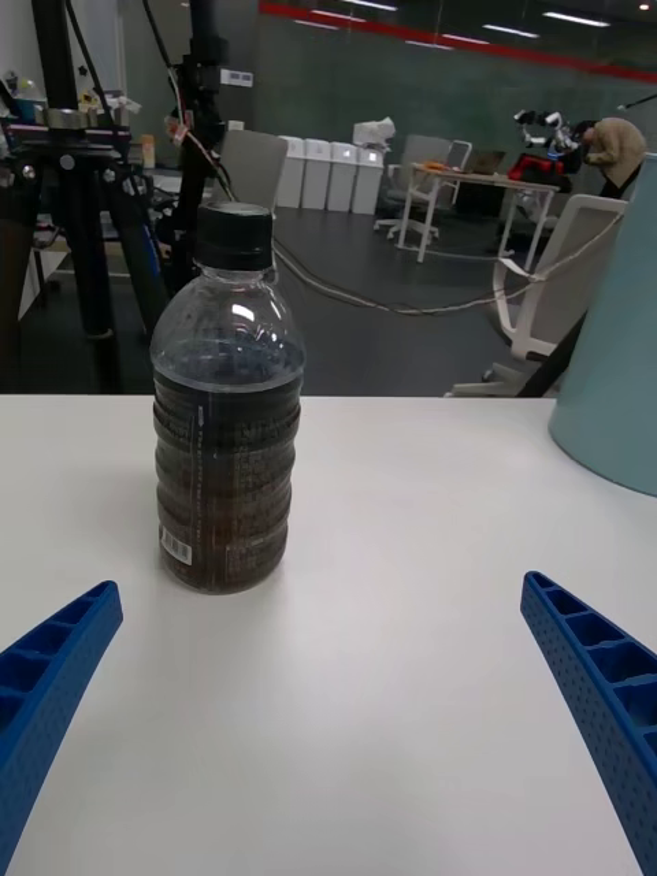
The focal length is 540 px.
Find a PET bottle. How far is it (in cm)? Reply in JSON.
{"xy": [226, 426], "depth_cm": 22.5}
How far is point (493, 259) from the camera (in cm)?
509.7
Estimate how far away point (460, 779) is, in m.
0.20
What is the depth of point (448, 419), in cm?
47.7
